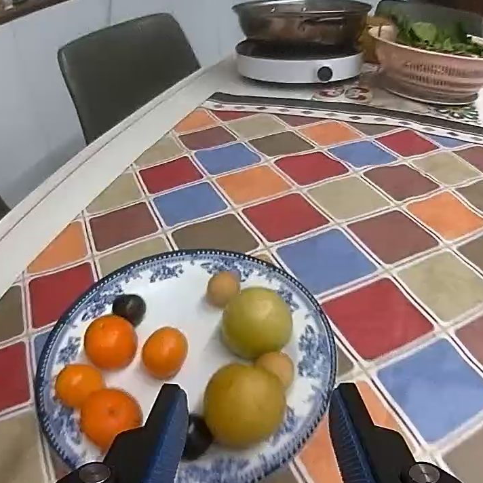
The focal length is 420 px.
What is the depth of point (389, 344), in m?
0.300
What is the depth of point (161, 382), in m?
0.286
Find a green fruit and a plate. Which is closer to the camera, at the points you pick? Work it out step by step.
Green fruit: at (257, 322), depth: about 27.3 cm
Plate: at (170, 282), depth: about 35.2 cm
Comparison: 27.3 < 35.2
Closer: green fruit
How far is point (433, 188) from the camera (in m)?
0.445
